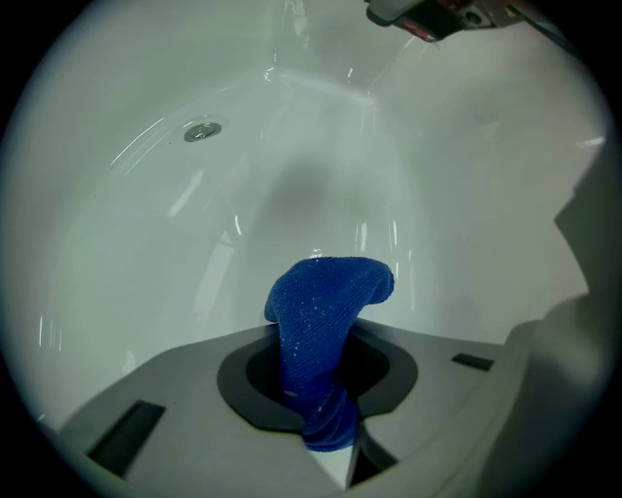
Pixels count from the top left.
How far back from the lens is the drain at (x=200, y=129)? -> 16.7 cm
How far away from the viewer does the spot at (x=322, y=348) sit? -> 6.9 cm
Depth estimate for the spot at (x=209, y=160), please. -> 15.9 cm
How far does the camera sit from the spot at (x=245, y=127)? -> 20.1 cm
Please tell me the depth of the spot at (x=250, y=124) as seen from the camera. -> 20.8 cm
Is the spot at (x=230, y=298) farther from the camera than the spot at (x=383, y=349)? Reply YES or NO. -> YES
distance camera the spot at (x=284, y=360) -> 6.9 cm
